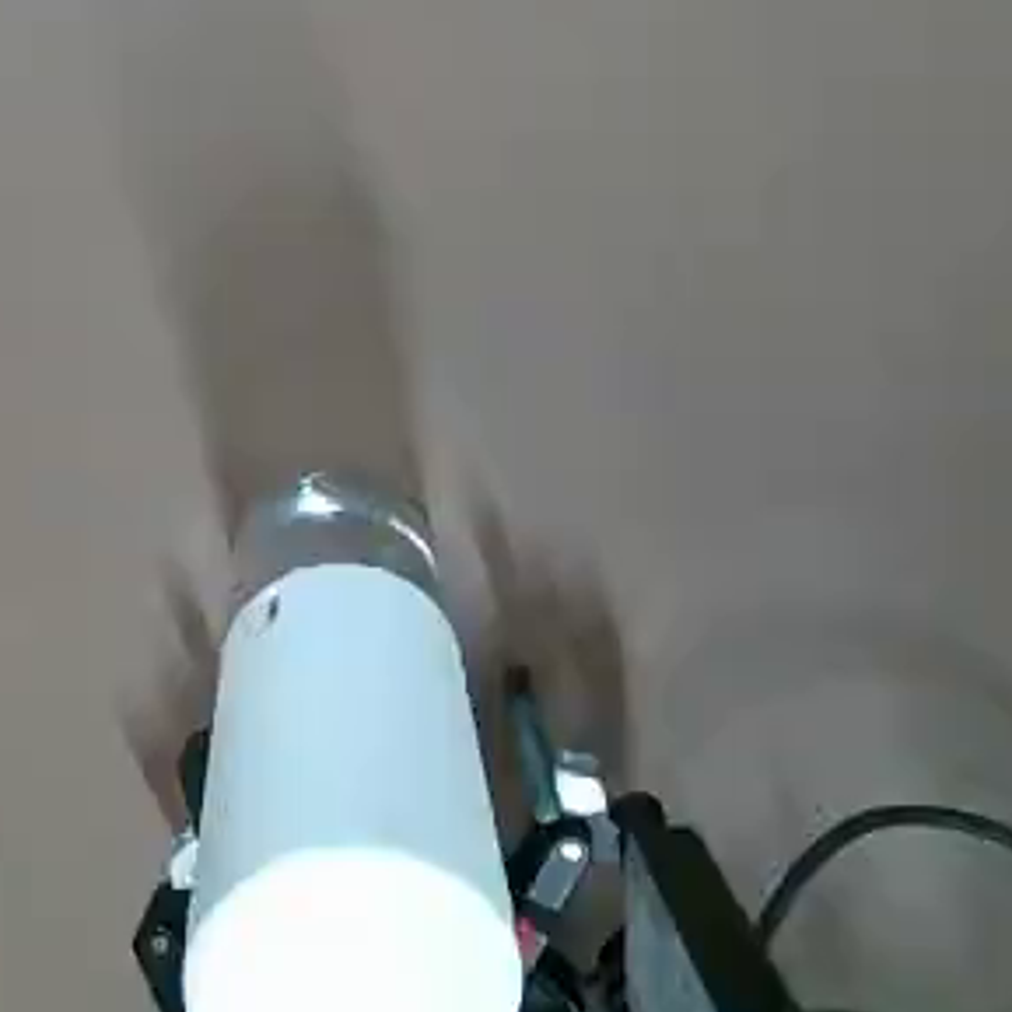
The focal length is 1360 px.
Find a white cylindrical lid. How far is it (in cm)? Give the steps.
Location: (355, 954)
Edges: (201, 843), (495, 843)
Span in the image = 495 - 201 = 294 px
Physical span ≈ 5.3 cm
Distance = focal length * physical span / span in the image = 1360 * 5.3 / 294 = 24.5 cm
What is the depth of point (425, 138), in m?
0.364
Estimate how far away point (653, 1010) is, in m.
0.129
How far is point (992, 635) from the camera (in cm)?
40.7
